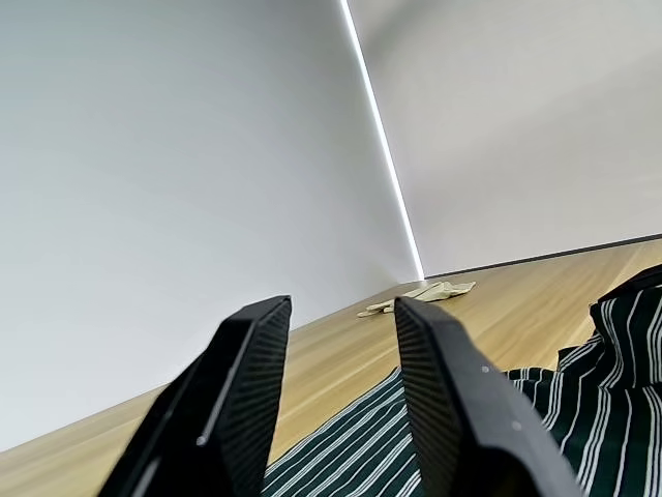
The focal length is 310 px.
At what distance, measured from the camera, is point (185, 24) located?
2.603ft

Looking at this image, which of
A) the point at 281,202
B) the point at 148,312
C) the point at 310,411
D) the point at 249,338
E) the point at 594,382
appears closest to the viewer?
the point at 249,338

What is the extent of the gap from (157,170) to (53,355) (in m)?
0.424

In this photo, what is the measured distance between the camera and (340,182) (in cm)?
101.9

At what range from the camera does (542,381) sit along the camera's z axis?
0.302 metres

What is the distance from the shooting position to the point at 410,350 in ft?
0.273

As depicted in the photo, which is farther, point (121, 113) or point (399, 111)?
point (399, 111)

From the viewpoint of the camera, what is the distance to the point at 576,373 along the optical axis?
29.6 cm

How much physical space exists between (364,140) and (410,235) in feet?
1.238

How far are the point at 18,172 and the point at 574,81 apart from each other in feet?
4.056

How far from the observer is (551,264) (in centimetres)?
81.0

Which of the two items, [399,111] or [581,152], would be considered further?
[399,111]

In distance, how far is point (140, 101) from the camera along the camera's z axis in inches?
27.96

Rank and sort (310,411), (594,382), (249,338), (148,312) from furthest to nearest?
(148,312) > (310,411) > (594,382) > (249,338)

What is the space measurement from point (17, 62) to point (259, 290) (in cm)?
66.5

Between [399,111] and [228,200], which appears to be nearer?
[228,200]

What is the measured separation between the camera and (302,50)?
0.988m

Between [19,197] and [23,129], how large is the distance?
5.22 inches

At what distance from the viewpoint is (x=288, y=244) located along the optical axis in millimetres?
890

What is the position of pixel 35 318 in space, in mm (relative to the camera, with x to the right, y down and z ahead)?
(-551, 94, 565)

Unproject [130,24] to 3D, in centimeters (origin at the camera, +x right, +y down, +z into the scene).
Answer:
(-48.2, -56.1, 71.8)

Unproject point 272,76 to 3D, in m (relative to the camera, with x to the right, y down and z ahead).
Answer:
(-0.194, -0.557, 0.918)

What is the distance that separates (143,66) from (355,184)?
63.3 centimetres
